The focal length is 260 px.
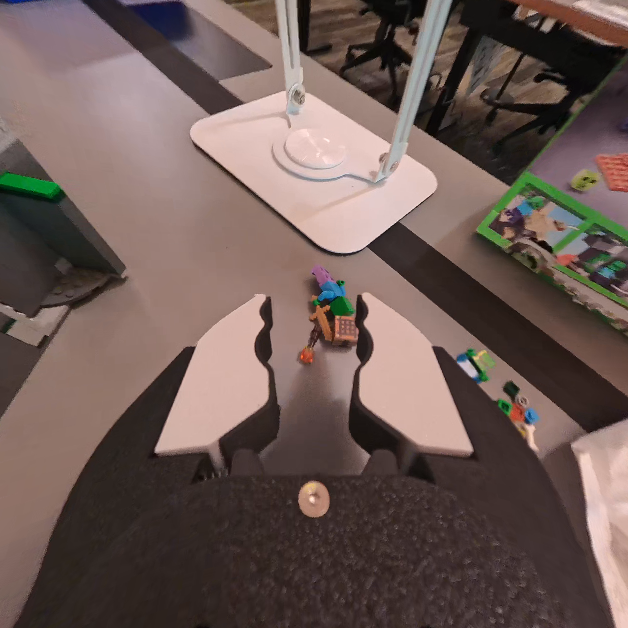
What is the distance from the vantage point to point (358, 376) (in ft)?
0.265

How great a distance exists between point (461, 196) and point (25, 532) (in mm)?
391

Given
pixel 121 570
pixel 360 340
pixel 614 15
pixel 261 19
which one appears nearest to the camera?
pixel 121 570

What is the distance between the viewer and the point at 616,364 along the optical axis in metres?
0.197

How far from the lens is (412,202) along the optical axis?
25.4 centimetres

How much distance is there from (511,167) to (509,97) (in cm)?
92.4

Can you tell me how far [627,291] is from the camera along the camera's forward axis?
18.8 centimetres

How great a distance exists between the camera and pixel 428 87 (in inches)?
73.36

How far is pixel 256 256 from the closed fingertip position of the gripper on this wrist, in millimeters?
87

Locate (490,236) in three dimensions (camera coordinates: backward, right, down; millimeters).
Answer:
(-229, 153, -67)

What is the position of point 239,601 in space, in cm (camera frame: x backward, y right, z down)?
(-3.8, -1.1, 4.2)

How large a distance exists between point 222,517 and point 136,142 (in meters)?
0.331

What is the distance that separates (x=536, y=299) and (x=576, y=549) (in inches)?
8.96

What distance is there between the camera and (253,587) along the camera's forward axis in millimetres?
40

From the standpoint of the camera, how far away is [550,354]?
0.641 ft

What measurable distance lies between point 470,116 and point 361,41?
1.246 meters

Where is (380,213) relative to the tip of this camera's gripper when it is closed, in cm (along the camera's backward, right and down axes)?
(-9.8, 6.1, -8.3)

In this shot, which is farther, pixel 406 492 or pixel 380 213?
pixel 380 213

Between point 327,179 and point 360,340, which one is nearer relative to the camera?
point 360,340

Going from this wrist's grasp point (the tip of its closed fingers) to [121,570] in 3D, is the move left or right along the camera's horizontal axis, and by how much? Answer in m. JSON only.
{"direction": "left", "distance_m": 0.030}

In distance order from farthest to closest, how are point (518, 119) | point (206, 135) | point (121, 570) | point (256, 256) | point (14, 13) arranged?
point (518, 119), point (14, 13), point (206, 135), point (256, 256), point (121, 570)

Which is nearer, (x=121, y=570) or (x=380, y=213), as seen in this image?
(x=121, y=570)

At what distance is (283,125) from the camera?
0.952 ft

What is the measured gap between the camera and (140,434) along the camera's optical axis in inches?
2.54

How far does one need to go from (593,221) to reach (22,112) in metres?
0.508

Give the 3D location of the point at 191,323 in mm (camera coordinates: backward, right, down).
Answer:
(-177, -82, 7)

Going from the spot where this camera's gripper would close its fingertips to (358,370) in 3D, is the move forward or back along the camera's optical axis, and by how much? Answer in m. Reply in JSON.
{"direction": "back", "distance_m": 0.062}
